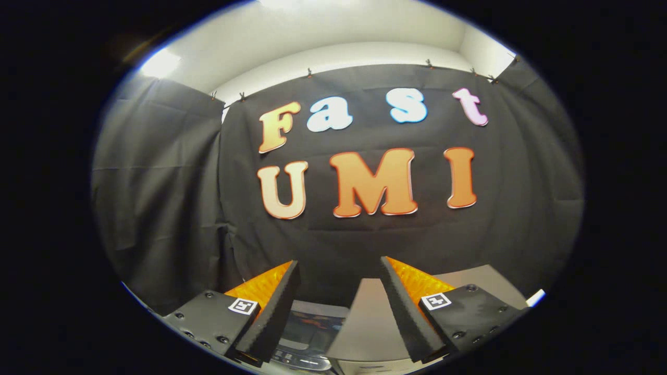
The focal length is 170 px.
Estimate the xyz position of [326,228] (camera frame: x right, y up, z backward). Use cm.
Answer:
(-5.5, -18.7, -80.5)

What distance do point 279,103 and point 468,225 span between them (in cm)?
136.5

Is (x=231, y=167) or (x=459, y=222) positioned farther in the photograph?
(x=231, y=167)

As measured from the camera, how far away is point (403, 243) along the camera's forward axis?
71.0 cm

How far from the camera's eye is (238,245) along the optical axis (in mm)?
911

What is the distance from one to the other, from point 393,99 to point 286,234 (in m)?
1.024

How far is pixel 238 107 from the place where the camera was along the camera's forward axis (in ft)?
3.333

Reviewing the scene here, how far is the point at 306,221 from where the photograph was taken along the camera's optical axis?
83.7 centimetres

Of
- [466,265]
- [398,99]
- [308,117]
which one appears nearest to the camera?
[466,265]

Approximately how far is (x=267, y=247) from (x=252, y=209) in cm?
28.4

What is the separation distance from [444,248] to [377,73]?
117.7 cm

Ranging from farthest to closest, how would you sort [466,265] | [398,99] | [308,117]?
[308,117], [398,99], [466,265]

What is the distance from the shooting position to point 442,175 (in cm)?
66.6

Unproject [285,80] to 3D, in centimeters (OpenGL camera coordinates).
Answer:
(-40.4, 99.8, -97.5)

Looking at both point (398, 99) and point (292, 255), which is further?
point (292, 255)

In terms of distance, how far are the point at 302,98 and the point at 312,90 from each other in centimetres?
8.4

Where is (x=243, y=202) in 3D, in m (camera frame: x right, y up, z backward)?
(-0.600, -0.057, -0.960)

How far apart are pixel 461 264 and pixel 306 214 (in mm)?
857

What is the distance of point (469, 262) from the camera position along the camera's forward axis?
60.7 cm

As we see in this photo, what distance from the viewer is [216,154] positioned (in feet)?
3.005

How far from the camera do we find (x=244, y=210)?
37.68 inches

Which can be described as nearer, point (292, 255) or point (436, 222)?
point (436, 222)

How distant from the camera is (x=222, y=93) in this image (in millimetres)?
1143
